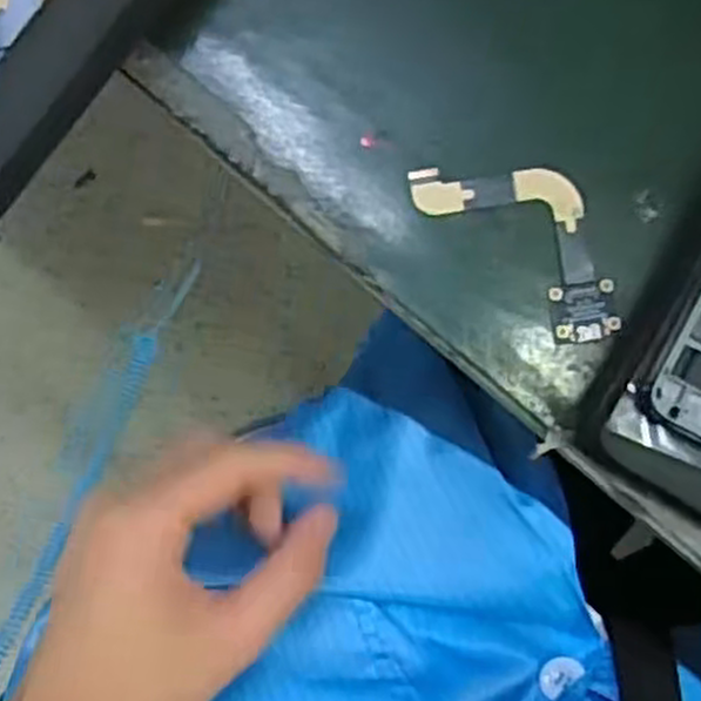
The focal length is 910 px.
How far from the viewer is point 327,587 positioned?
37.5cm

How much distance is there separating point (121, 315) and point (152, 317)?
36 millimetres

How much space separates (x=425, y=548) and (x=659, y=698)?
13.2 cm

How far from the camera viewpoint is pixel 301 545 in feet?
1.133

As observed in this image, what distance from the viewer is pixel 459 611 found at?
374 mm

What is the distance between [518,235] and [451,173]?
0.097 ft

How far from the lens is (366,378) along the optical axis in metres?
0.432

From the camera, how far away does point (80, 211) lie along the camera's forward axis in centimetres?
102.9

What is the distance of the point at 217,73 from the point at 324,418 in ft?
0.591

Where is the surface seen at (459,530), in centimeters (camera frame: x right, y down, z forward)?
(4.5, 7.4, 37.2)

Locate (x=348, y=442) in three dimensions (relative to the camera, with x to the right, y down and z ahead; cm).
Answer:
(-0.1, 4.2, 41.6)

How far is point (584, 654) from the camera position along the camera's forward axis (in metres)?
0.394

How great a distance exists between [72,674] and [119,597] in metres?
0.033

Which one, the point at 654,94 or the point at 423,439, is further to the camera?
the point at 423,439

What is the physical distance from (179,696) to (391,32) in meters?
0.238

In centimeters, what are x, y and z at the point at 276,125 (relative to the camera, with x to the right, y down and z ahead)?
(-2.4, -7.3, 30.3)

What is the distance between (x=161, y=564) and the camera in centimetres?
31.0

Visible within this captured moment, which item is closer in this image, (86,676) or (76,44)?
(76,44)

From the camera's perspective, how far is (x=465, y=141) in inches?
11.99

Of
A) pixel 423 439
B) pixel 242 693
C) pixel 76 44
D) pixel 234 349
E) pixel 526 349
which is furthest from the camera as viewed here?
pixel 234 349

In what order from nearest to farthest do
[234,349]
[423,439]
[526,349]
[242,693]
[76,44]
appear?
[76,44] < [526,349] < [242,693] < [423,439] < [234,349]

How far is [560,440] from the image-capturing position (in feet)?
0.976

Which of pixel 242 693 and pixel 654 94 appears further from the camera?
pixel 242 693
